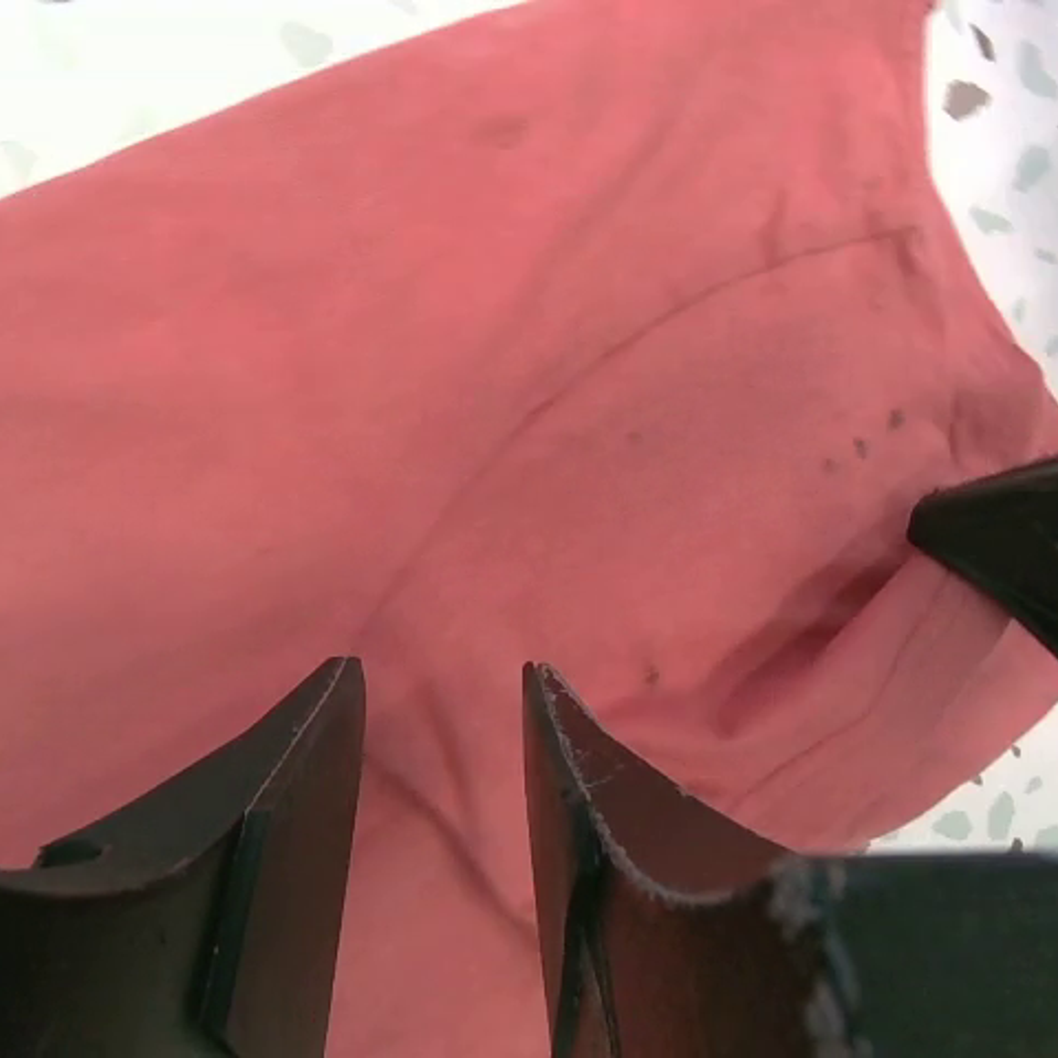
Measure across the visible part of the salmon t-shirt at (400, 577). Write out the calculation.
True size ≈ 21.3 cm
Opposite edges: (238, 108), (537, 972)
Apparent size = sqrt((537 - 238)^2 + (972 - 108)^2) = 914 px
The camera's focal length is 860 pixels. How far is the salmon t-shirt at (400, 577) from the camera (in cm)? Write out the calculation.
Depth = focal length * true size / apparent size = 860 * 21.3 / 914 = 20.0 cm
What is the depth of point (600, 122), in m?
0.222
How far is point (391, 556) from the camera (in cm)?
20.2
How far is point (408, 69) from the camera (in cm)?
20.3
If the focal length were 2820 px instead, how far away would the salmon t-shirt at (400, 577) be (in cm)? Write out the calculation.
Depth = focal length * true size / apparent size = 2820 * 21.3 / 914 = 65.7 cm
